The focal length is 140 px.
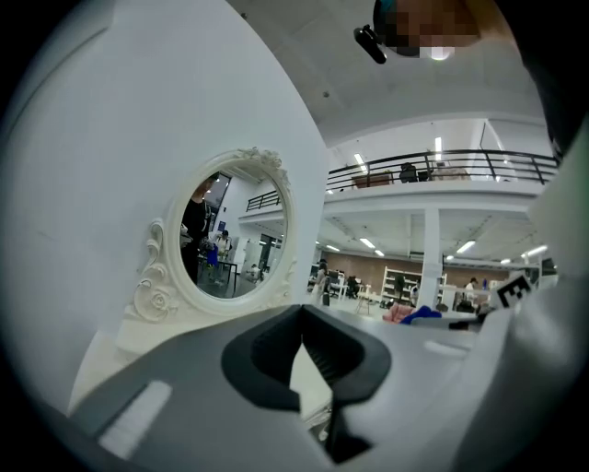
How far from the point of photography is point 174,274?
1.078ft

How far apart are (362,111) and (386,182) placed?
7.056 feet

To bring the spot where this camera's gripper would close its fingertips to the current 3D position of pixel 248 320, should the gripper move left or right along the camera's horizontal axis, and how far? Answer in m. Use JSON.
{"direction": "left", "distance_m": 0.040}

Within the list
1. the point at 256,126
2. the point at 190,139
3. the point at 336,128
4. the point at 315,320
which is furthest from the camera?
the point at 336,128

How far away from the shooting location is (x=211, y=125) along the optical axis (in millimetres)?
379

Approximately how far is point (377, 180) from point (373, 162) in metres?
0.501

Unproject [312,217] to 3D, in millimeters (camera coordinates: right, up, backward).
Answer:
(86, 111, -860)

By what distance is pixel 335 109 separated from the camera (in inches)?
125.39

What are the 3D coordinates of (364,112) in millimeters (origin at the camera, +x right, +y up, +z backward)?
(1736, 3229, -2727)

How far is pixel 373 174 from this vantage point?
2769mm

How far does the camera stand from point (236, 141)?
459mm

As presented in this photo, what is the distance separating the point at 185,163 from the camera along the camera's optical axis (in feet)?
1.119

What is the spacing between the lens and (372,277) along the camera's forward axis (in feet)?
17.027

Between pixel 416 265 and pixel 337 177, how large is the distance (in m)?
4.791

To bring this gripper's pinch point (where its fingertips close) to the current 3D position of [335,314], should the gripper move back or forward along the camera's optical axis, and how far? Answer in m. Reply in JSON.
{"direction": "back", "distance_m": 0.024}

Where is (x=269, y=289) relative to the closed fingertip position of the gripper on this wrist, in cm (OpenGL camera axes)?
(-14.4, -19.6, -49.6)

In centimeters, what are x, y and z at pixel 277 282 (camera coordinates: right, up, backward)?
(-10.1, -22.7, -63.4)

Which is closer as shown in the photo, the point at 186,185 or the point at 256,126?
the point at 186,185

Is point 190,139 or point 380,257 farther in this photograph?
point 380,257

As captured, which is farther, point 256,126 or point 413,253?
point 413,253

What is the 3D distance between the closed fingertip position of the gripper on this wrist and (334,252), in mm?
5891

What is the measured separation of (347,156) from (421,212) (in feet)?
11.266

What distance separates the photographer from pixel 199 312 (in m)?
0.377

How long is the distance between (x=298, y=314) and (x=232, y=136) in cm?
61.7

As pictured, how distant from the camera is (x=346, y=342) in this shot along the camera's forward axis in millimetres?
60

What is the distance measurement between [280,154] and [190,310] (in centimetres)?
75.5

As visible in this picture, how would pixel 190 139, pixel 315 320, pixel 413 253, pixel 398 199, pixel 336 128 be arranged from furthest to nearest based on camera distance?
pixel 413 253 → pixel 336 128 → pixel 398 199 → pixel 190 139 → pixel 315 320
